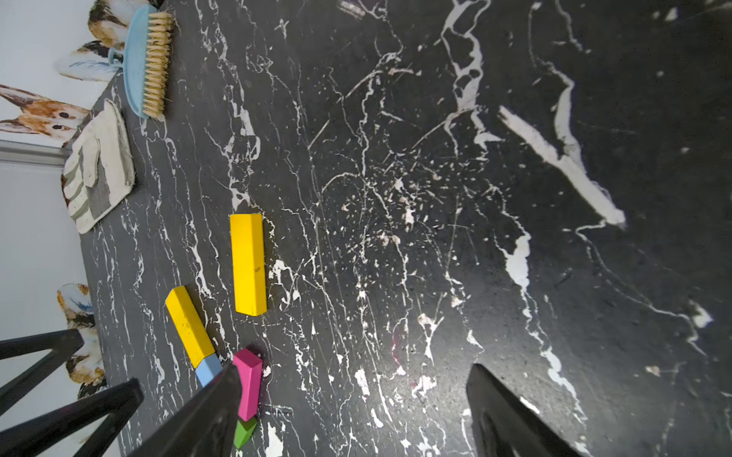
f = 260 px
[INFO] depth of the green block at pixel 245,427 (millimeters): 263
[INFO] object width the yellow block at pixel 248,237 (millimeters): 32
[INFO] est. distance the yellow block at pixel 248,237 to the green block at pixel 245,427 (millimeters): 185
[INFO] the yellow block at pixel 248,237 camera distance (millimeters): 239
